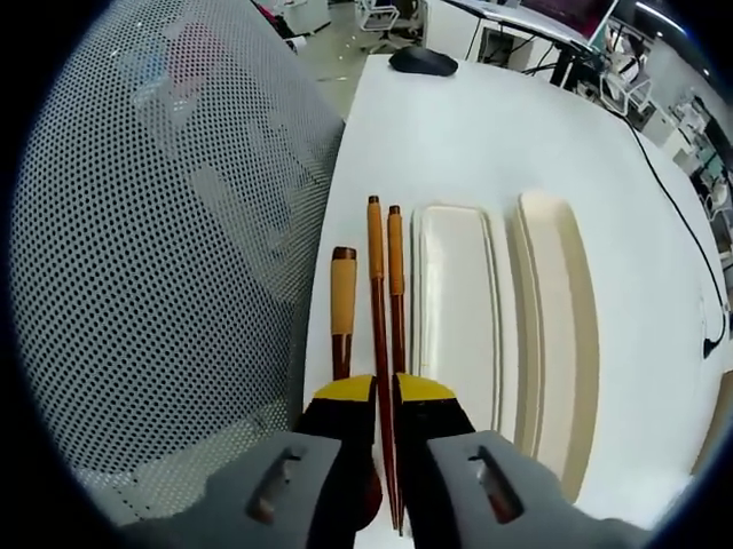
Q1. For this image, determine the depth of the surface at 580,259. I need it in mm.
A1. 130mm

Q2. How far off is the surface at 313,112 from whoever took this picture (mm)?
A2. 181mm

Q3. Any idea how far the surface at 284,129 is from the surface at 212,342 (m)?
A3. 0.156m

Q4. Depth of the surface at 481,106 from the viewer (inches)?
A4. 8.8in

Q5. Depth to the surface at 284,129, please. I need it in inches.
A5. 6.1in

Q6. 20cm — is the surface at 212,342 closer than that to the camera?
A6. yes

